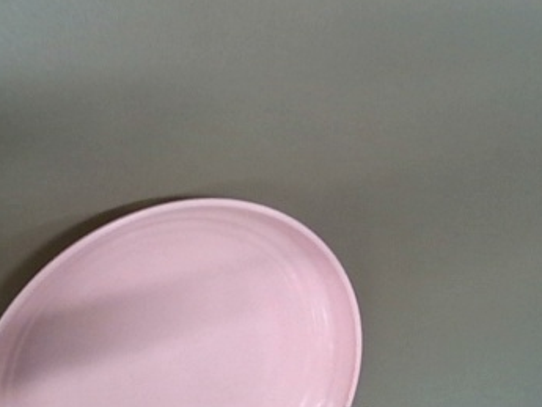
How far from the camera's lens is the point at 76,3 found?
24.2 cm

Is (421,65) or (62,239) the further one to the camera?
(421,65)

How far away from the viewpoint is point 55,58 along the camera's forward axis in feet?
0.798

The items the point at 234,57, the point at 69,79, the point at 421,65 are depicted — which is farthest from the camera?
the point at 421,65

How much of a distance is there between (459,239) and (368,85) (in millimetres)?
126

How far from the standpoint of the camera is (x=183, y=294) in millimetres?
299

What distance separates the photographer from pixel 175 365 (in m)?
0.309

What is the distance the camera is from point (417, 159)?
1.175ft

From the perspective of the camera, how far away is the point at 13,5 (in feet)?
0.753

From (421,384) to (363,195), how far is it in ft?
0.481

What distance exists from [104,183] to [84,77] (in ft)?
0.156

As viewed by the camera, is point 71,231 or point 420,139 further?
point 420,139

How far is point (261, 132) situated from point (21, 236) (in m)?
0.124

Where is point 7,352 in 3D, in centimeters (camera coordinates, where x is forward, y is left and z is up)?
(25.9, 11.7, -6.6)

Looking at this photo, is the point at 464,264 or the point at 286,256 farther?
the point at 464,264

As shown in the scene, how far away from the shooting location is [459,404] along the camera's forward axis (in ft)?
1.434

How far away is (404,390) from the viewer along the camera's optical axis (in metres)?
0.405

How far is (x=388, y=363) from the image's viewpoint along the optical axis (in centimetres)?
39.2

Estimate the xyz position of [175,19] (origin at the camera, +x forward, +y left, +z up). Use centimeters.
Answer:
(26.5, 4.3, 8.1)

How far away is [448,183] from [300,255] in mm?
116

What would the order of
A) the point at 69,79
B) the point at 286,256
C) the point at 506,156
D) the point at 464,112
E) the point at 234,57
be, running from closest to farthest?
the point at 69,79 → the point at 234,57 → the point at 286,256 → the point at 464,112 → the point at 506,156

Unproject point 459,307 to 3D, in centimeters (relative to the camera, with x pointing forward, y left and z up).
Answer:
(41.0, -12.1, -6.7)

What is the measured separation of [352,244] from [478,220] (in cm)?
9.6
